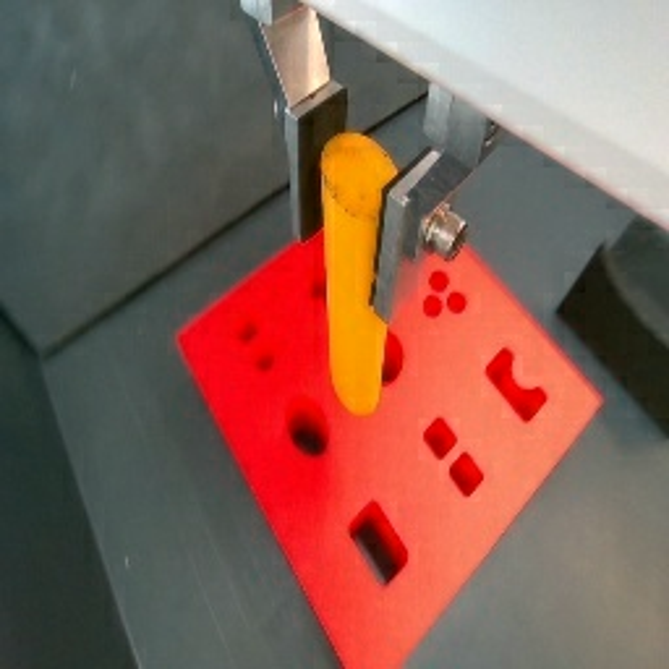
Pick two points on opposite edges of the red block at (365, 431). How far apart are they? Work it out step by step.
Actual size: about 22.7 cm
Edges: (268, 517), (513, 301)
Size in pixels = sqrt((513 - 268)^2 + (517 - 301)^2) = 327 px
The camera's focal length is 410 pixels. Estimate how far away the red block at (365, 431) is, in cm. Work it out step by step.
Depth = focal length * actual size / size in pixels = 410 * 22.7 / 327 = 28.5 cm
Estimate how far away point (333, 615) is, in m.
0.24
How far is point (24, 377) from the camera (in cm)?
33.5
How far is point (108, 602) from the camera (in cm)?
28.6
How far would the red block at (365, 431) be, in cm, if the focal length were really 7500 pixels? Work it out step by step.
Depth = focal length * actual size / size in pixels = 7500 * 22.7 / 327 = 520.6 cm
